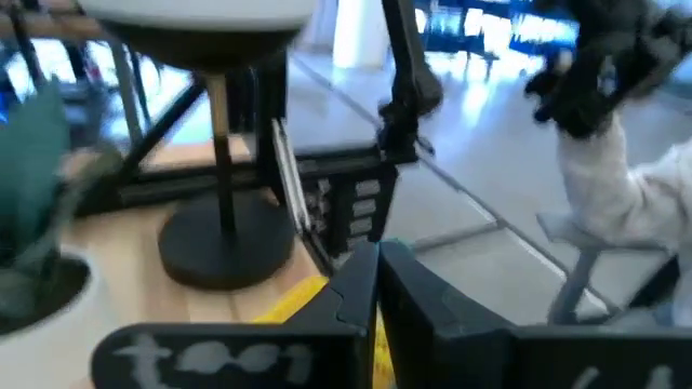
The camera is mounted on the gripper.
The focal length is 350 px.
1. Where along the depth axis is the spot at pixel [382, 76], counting from the camera?
430.3cm
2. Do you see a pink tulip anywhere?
no
